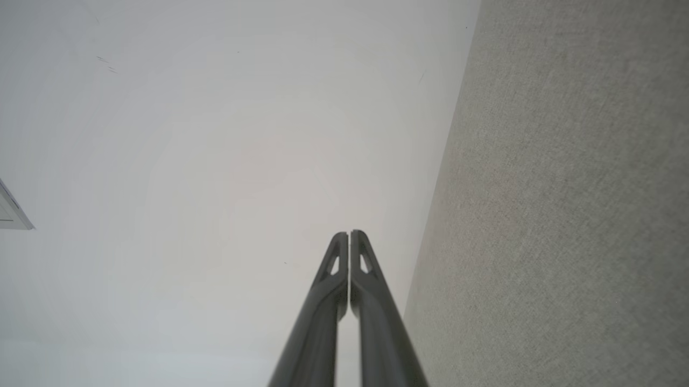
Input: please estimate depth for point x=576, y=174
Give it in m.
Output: 0.157
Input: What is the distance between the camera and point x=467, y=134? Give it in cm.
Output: 31.6
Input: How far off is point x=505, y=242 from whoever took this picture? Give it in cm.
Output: 22.4
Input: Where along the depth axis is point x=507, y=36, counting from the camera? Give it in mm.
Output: 241
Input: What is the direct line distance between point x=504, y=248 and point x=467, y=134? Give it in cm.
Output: 14.9
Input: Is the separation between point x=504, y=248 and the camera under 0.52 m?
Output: Yep
